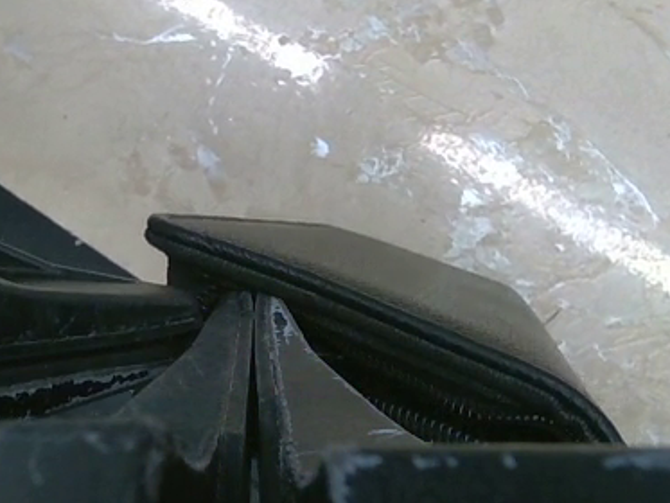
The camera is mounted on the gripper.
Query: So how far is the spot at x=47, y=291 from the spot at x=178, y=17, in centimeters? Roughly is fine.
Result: About 30 centimeters, straight-line.
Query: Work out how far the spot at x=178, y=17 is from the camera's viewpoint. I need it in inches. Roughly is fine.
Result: The camera is 14 inches from the spot at x=178, y=17.
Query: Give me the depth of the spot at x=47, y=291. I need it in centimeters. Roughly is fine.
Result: It's about 10 centimeters away.
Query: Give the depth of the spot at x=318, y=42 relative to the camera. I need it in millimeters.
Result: Around 359 millimeters.
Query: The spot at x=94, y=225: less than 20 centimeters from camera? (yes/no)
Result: No
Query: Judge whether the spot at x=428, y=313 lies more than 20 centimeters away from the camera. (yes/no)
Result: No
